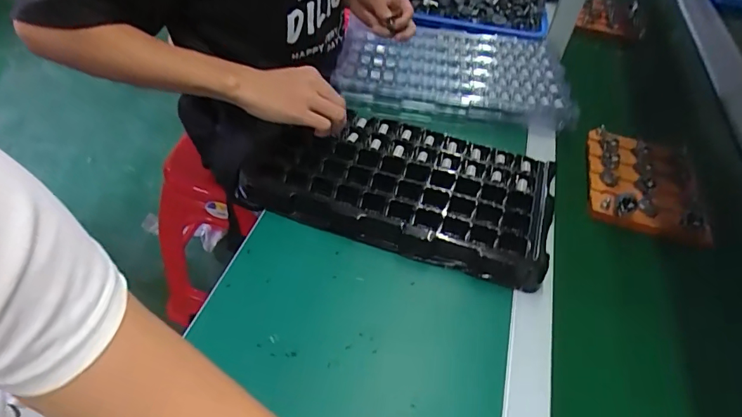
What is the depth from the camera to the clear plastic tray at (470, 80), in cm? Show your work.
Edge pixels: (333, 74), (576, 105)
Physical size parallel to the image plane ≈ 39.9 cm
Size in pixels = √((576 - 333)² + (105 - 74)²) = 245 px
Focal length ≈ 480 px
Distance from the camera = focal length · physical size / size in pixels = 480 · 39.9 / 245 = 78.2 cm
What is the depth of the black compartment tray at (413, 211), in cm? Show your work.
Edge pixels: (241, 169), (548, 254)
Physical size parallel to the image plane ≈ 40.2 cm
Size in pixels = √((548 - 241)² + (254 - 169)²) = 319 px
Distance from the camera = focal length · physical size / size in pixels = 480 · 40.2 / 319 = 60.5 cm
